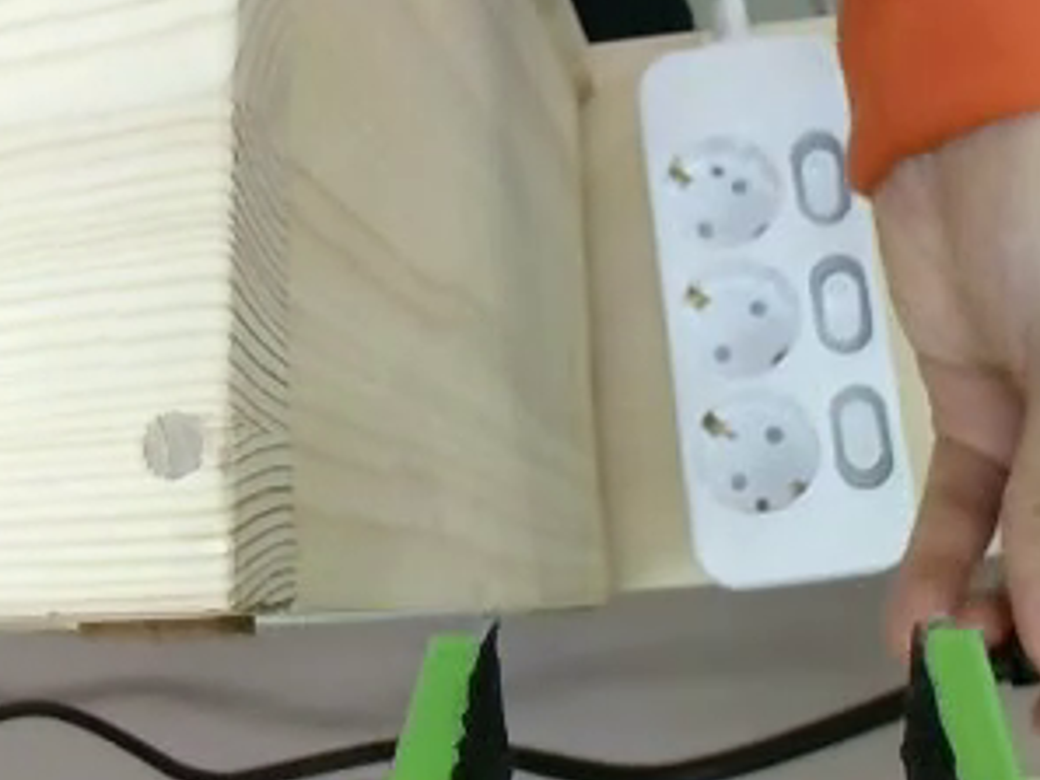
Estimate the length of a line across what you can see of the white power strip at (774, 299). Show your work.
Real size: about 17.8 cm
Edge pixels: (741, 41), (811, 578)
Size in the image = sqrt((811 - 741)^2 + (578 - 41)^2) = 542 px
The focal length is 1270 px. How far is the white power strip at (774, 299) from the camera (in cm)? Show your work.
Depth = focal length * real size / size in the image = 1270 * 17.8 / 542 = 41.7 cm
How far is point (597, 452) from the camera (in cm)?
42.7
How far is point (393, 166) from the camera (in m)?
0.212
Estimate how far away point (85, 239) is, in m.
0.147
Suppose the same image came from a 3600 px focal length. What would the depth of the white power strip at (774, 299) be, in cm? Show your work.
Depth = focal length * real size / size in the image = 3600 * 17.8 / 542 = 118.2 cm
